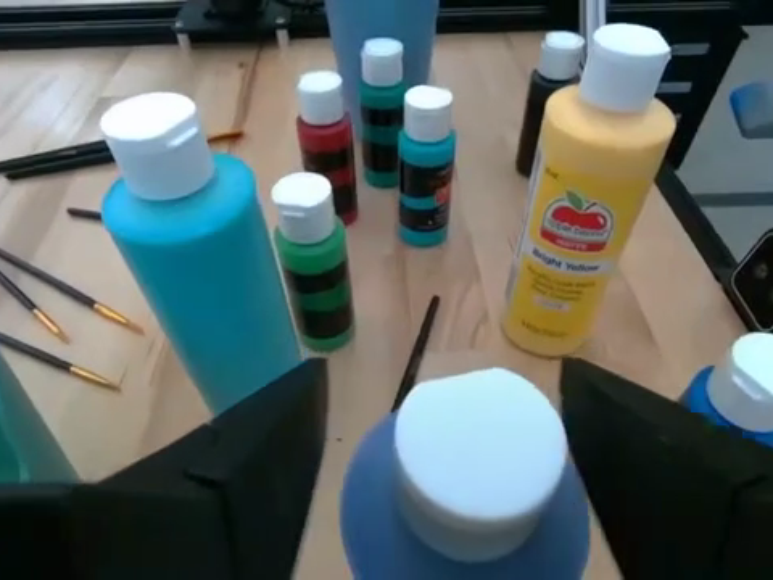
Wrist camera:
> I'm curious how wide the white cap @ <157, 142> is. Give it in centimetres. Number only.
2.6
